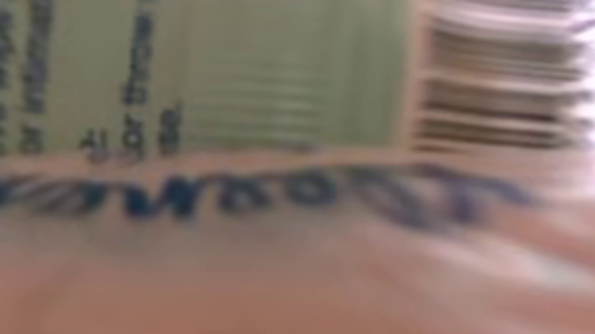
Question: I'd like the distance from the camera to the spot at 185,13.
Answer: 14.1 centimeters.

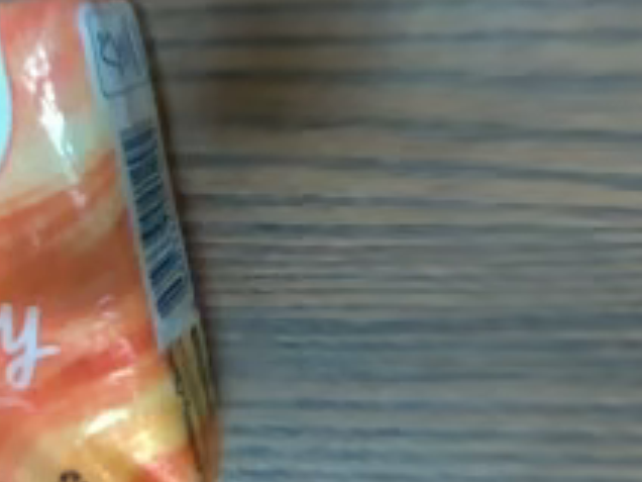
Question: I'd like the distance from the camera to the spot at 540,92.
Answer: 14.4 centimeters.

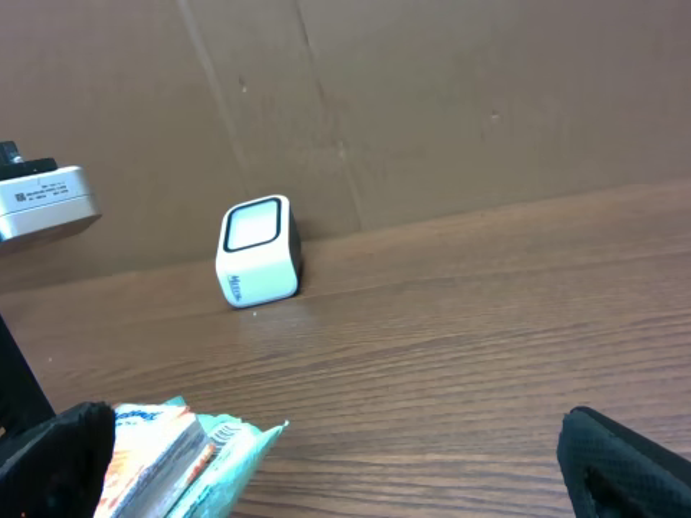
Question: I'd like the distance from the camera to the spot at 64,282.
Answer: 82.5 centimeters.

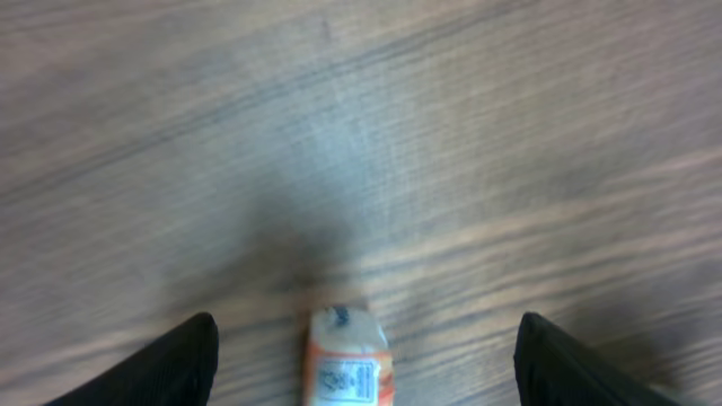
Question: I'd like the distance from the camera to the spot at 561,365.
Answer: 7.2 centimeters.

